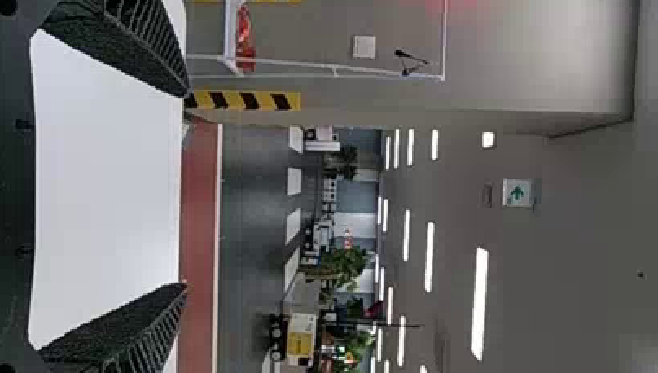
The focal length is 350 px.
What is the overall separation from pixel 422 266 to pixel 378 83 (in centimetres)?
578.4

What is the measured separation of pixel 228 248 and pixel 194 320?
87.3cm

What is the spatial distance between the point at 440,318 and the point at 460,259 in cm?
140.0

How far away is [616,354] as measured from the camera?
6.647 feet

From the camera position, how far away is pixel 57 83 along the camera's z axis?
1.116 ft

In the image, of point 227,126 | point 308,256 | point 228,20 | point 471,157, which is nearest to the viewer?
point 228,20

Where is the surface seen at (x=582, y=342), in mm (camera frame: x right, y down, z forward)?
(1695, 1048, 2319)

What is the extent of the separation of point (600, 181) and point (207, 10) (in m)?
2.640

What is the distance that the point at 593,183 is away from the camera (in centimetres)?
226.6

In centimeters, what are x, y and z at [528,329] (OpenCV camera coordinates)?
(171.8, 123.6, 299.4)

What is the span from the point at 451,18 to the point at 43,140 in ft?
7.082

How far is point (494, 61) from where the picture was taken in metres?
2.003

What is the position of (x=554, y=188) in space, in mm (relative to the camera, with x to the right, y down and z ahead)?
(1741, 13, 2694)

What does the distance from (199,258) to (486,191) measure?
10.176ft

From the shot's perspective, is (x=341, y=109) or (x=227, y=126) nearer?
(x=341, y=109)

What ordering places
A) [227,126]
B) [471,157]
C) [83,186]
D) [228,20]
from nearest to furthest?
1. [83,186]
2. [228,20]
3. [227,126]
4. [471,157]

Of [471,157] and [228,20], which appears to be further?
[471,157]

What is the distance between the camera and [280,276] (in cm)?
630.6

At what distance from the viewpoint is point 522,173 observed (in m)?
3.219

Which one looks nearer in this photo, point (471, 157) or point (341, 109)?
point (341, 109)

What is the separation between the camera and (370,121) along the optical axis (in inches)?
97.49

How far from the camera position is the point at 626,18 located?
1959mm

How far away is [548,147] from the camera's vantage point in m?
2.799
